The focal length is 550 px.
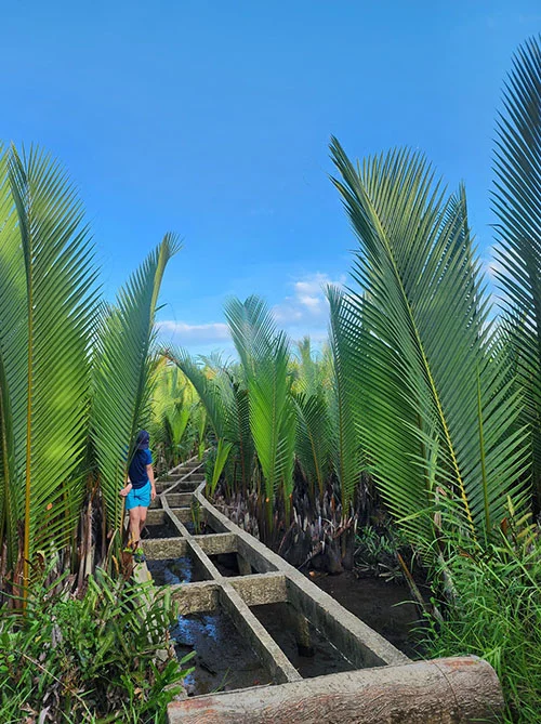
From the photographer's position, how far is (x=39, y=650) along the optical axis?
6.17 feet

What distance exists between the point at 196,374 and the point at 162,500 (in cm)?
150

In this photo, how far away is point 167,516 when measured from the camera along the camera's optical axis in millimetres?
5602

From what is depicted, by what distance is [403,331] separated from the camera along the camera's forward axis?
257cm

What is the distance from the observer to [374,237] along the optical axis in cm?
270

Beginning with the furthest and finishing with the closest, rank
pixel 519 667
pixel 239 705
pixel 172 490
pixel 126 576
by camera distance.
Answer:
pixel 172 490
pixel 126 576
pixel 519 667
pixel 239 705

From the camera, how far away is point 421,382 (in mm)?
2494

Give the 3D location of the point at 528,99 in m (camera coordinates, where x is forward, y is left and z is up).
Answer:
(2.67, -1.25, 1.27)

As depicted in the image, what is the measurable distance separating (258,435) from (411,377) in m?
2.25

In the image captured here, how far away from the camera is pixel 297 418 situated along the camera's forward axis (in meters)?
4.94

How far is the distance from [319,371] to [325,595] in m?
4.38

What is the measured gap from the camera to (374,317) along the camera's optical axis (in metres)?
2.78

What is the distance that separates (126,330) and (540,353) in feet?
7.35

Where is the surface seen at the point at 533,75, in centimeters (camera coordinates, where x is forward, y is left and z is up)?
(266, -127, 139)

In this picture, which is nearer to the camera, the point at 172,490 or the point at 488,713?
the point at 488,713

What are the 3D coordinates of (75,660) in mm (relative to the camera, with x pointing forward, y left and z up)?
(1840, 653, -999)

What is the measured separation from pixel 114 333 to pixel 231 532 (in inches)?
81.1

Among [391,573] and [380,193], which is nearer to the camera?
[380,193]

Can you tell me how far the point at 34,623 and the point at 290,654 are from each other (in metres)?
1.67

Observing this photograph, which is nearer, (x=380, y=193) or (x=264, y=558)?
(x=380, y=193)

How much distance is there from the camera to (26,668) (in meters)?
1.82

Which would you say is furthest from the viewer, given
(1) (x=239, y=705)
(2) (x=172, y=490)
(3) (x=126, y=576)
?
(2) (x=172, y=490)

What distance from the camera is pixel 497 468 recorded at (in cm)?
245
